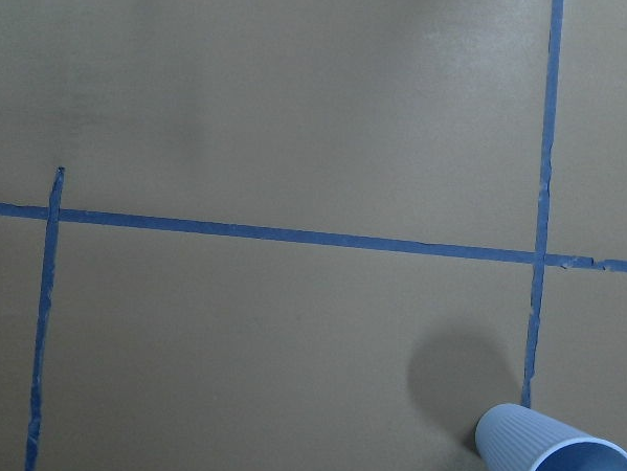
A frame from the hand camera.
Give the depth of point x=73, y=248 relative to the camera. Depth: 388 mm.
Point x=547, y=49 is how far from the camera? The camera is 413 mm from point x=547, y=49.
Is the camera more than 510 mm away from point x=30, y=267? No
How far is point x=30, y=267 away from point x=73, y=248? Around 37 mm, point to point.
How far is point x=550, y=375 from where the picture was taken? Approximately 408 mm.
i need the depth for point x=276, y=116 400 mm or so.
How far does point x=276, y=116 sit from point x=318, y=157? roughly 48 mm
